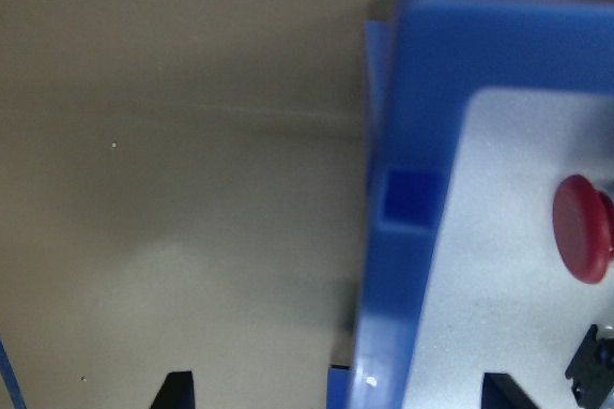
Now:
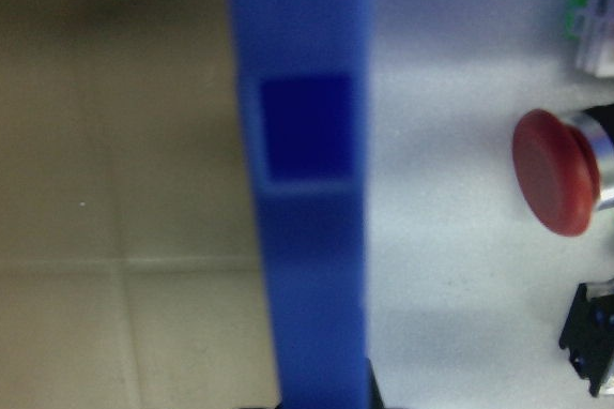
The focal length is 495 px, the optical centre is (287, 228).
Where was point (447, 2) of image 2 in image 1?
out of view
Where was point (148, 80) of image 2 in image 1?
out of view
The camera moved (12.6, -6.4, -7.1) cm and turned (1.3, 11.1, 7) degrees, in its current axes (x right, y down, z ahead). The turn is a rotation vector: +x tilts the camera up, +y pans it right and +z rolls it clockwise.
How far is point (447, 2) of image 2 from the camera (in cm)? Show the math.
In image 1: out of view, so can't triangulate
Estimated depth ≈ 24.5 cm
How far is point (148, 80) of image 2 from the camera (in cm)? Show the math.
In image 1: out of view, so can't triangulate
Estimated depth ≈ 24.7 cm
